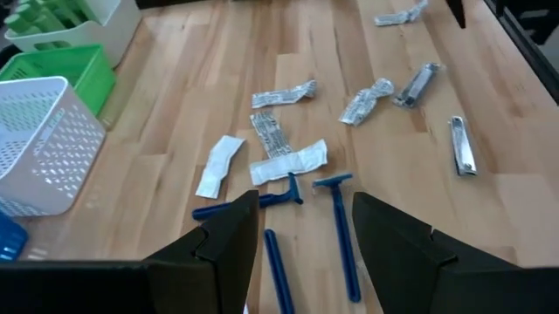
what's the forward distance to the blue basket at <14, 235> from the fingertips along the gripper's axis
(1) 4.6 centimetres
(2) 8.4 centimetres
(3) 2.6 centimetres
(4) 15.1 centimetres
(4)
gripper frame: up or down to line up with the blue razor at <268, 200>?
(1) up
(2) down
(2)
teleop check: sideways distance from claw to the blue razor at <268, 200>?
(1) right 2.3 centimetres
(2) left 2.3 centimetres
(2)
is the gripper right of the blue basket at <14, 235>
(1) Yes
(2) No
(1)
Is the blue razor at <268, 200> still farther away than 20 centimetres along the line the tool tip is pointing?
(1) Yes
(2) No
(2)
